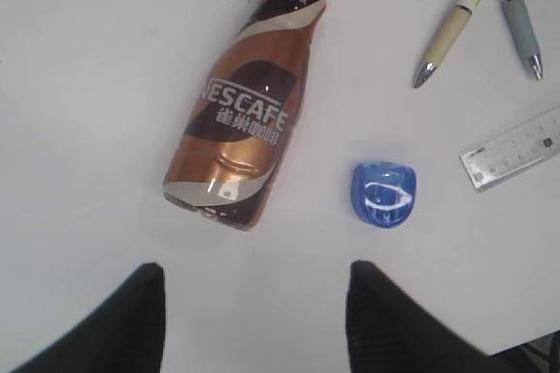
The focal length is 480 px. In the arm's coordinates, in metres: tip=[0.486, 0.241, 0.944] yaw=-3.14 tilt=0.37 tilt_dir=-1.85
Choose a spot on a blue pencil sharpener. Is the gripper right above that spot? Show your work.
Blue pencil sharpener: pixel (382, 186)
Spot straight below the gripper: (226, 227)
Gap right in the image ≈ 0.097 m
Gap up in the image ≈ 0.021 m
Image right, in the arm's axes = (cos(yaw), sin(yaw)) = (cos(-3.14), sin(-3.14)) = (-1.000, -0.002)
Image up, in the arm's axes = (-sin(yaw), cos(yaw)) = (0.002, -1.000)
Move = gap right * image right + gap up * image up = 0.097 * (-1.000, -0.002) + 0.021 * (0.002, -1.000) = (-0.097, -0.021) m
Target = tip + move = (0.486, 0.241) + (-0.097, -0.021) = (0.389, 0.220) m
Length of the move = sqrt((-0.097)^2 + (-0.021)^2) = 0.099 m
Lined up (within 0.02 m)? 0.099 >= 0.02, so no
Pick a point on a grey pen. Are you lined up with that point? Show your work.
Grey pen: pixel (513, 3)
Spot straight below the gripper: (226, 227)
Gap right in the image ≈ 0.183 m
Gap up in the image ≈ 0.137 m
Image right, in the arm's axes = (cos(yaw), sin(yaw)) = (cos(-3.14), sin(-3.14)) = (-1.000, -0.002)
Image up, in the arm's axes = (-sin(yaw), cos(yaw)) = (0.002, -1.000)
Move = gap right * image right + gap up * image up = 0.183 * (-1.000, -0.002) + 0.137 * (0.002, -1.000) = (-0.183, -0.137) m
Target = tip + move = (0.486, 0.241) + (-0.183, -0.137) = (0.303, 0.104) m
Length of the move = sqrt((-0.183)^2 + (-0.137)^2) = 0.229 m
Lined up (within 0.02 m)? 0.229 >= 0.02, so no
